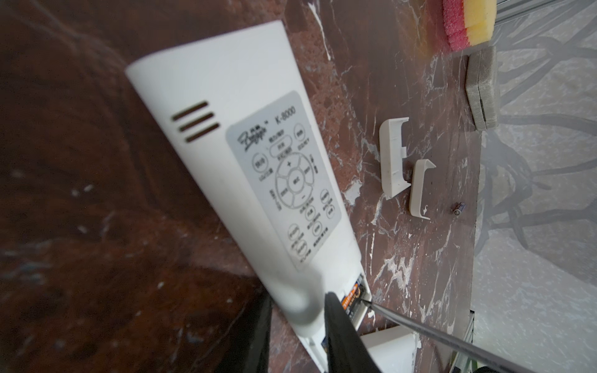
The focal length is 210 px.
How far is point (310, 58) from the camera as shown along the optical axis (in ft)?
0.356

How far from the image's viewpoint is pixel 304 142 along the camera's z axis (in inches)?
3.35

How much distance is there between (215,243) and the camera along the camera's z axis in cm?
7.9

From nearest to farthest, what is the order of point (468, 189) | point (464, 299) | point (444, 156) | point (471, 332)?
point (444, 156)
point (468, 189)
point (464, 299)
point (471, 332)

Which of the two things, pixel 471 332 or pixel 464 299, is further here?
pixel 471 332

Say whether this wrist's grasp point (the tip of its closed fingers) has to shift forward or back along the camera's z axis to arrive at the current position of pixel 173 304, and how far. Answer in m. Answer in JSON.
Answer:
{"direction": "back", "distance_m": 0.023}

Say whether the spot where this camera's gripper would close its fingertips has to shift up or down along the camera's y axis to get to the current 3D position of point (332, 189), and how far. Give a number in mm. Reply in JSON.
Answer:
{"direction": "up", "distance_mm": 49}

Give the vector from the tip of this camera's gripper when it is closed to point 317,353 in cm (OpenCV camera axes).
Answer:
(1.1, 3.3, 1.8)

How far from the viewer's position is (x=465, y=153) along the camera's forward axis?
39.1 centimetres

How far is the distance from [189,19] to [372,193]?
0.468 feet

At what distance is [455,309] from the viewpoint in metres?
0.405

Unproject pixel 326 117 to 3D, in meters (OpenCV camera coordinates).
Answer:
(0.017, -0.037, 0.120)

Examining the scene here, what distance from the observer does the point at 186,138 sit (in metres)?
0.059

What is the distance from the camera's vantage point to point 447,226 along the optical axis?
328 mm

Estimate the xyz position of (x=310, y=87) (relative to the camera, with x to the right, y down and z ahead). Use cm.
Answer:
(0.7, -4.8, 10.9)

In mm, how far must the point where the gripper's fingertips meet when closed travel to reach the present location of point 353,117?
109

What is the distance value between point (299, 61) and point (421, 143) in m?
0.182

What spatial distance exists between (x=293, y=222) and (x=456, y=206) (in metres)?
0.392

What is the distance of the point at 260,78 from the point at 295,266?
0.221ft

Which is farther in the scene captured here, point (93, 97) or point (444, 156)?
point (444, 156)

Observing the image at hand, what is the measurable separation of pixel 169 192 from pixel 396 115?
18.2cm

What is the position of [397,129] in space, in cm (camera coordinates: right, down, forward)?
(8.2, -4.3, 17.3)

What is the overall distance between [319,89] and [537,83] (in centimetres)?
68.3

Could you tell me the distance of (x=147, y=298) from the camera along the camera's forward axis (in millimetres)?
66

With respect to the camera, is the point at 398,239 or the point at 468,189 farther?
the point at 468,189

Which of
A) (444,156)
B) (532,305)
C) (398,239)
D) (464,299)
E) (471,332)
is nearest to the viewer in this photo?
(398,239)

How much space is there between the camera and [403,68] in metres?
0.187
